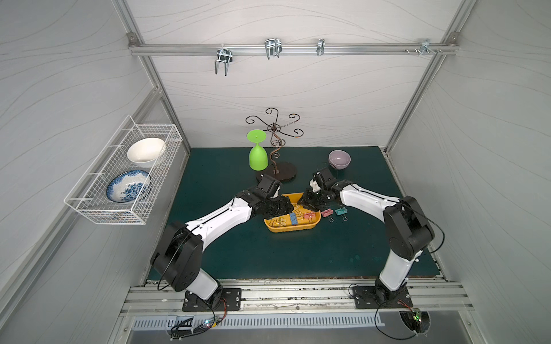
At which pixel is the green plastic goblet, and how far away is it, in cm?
(258, 159), 88.5 cm
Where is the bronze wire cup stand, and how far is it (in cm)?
(277, 141), 94.8 cm
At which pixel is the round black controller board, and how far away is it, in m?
(419, 321), 0.723 m
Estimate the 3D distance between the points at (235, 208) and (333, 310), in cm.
52.0
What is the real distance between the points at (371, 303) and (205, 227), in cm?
65.1
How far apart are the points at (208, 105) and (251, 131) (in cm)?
36.5
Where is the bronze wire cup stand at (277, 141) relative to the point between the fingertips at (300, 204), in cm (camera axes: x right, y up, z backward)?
-10.3, 28.2, -1.6
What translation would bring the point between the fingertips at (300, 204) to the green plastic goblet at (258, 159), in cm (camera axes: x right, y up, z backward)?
-18.1, 19.5, 4.6
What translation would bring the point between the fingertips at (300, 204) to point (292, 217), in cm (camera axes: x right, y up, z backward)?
-3.4, -6.2, -1.3
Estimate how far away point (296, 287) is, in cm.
78.2
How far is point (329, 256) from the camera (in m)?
0.854
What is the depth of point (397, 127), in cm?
114.5
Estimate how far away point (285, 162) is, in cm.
115.9
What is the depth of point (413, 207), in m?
0.514
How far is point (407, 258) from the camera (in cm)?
49.6
